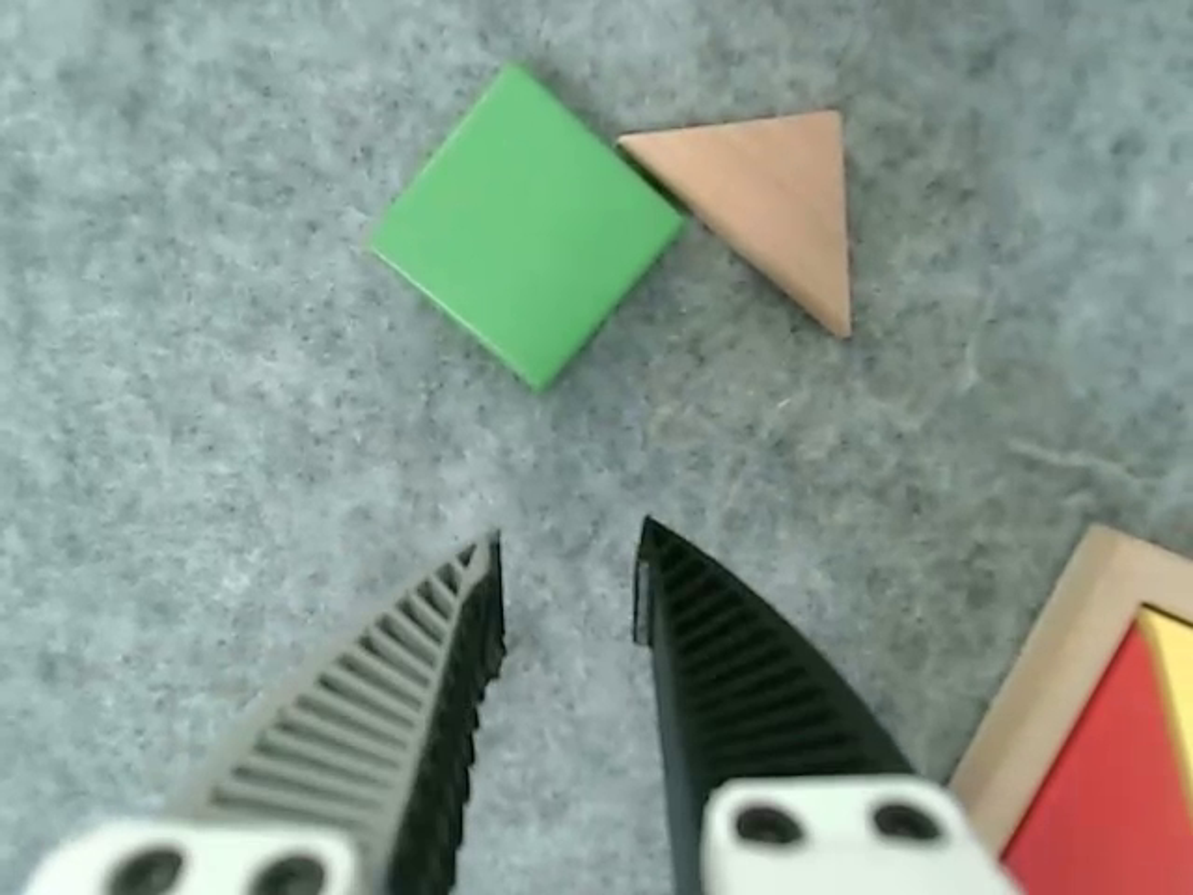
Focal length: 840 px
To fit around the green square, the fingers should spread 3.4 centimetres.
The yellow triangle at (1169, 638) has a depth from the camera of 14.8 centimetres.
Seen from the camera, of the red triangle at (1104, 830) and the tan triangle at (765, 181) the further one is the red triangle.
